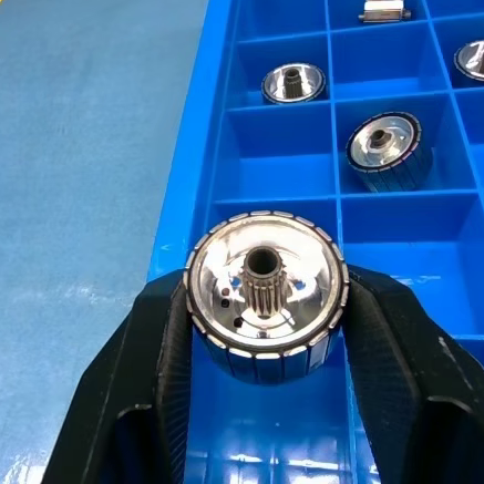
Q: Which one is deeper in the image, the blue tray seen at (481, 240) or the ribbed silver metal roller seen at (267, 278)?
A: blue tray
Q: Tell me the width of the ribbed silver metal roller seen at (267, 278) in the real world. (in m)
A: 0.034
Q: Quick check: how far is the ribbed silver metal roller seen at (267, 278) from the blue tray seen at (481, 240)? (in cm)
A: 11.7
